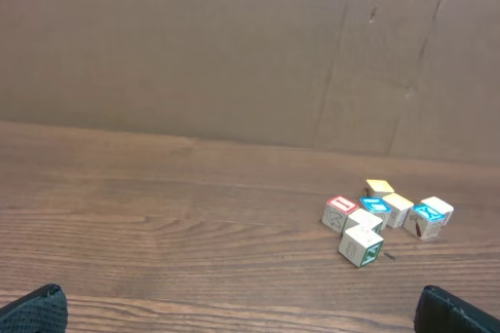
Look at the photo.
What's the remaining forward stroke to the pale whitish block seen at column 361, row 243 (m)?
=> 0.217
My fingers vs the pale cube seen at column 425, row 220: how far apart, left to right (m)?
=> right: 0.230
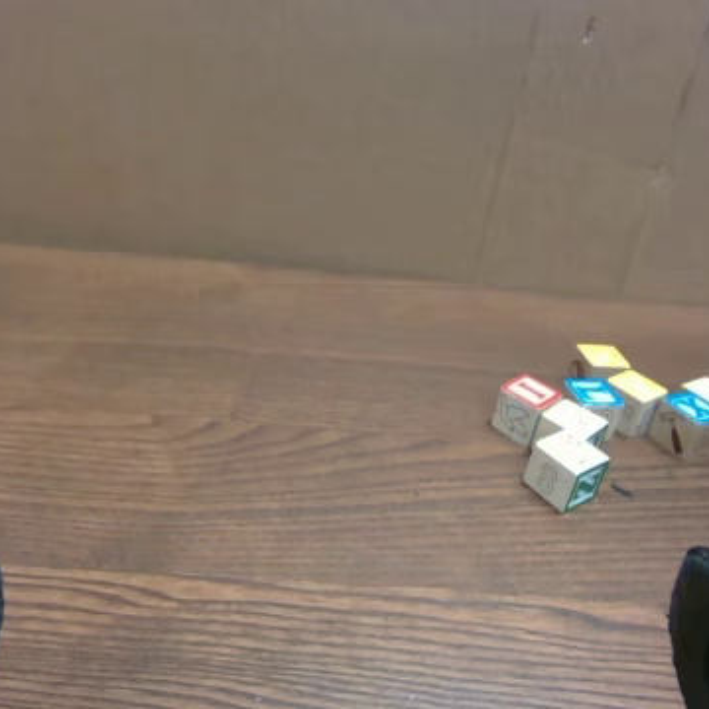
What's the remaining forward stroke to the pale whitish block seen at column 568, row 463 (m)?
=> 0.217
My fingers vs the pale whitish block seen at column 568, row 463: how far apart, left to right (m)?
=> right: 0.131
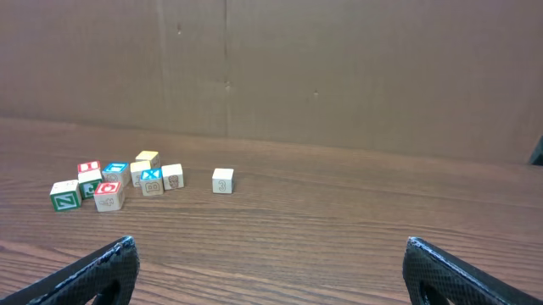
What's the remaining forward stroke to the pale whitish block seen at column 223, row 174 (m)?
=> 0.311
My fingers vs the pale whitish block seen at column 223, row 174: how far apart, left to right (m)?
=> left: 0.074
